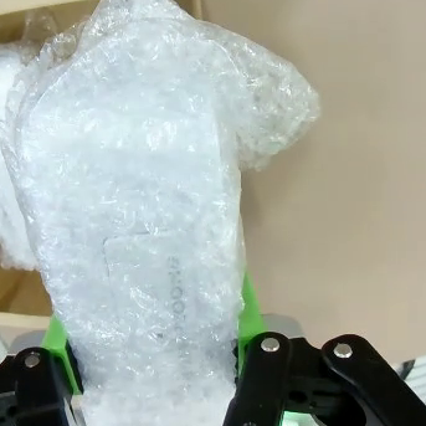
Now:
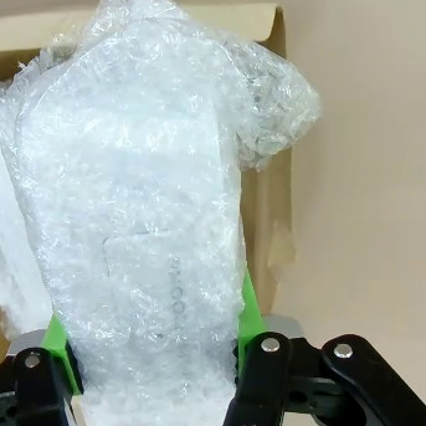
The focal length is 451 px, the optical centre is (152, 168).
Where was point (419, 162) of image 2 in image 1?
[363, 95]
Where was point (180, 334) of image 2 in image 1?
moved
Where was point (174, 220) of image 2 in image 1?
moved
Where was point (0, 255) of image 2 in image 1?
out of view
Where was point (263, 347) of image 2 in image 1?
on the gripper
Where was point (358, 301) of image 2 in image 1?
[325, 232]
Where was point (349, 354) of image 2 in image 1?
on the gripper
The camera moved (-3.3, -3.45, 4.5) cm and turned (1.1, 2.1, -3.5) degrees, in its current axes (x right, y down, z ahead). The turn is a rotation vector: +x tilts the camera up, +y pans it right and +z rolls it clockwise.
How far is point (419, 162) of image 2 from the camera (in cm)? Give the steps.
Same point in image 1: (363, 95)
Lens distortion: too large to triangulate
Depth by eye ~ 27.1 cm
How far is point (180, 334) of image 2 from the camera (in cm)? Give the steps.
Same point in image 1: it moved, so can't triangulate
Depth by eye ~ 11.2 cm
